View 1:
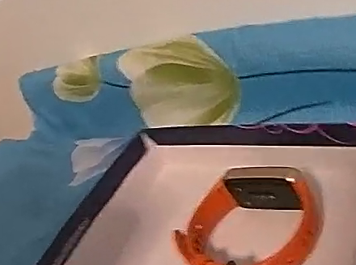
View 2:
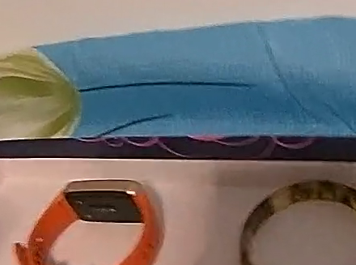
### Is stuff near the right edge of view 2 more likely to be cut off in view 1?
yes

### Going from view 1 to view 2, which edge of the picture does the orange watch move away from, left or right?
right

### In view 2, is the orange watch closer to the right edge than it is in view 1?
no

